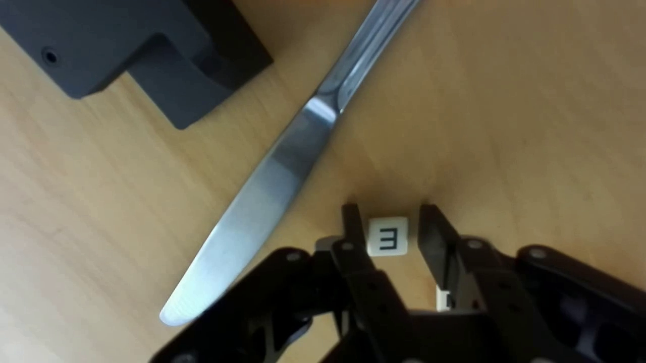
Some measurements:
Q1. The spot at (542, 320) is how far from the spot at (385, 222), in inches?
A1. 3.4

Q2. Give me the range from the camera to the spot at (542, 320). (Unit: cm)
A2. 8.4

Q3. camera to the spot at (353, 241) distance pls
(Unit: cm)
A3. 12.9

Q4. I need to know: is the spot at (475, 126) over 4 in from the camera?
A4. yes

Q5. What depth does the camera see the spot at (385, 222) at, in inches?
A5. 6.6

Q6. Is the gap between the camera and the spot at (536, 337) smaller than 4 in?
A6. yes

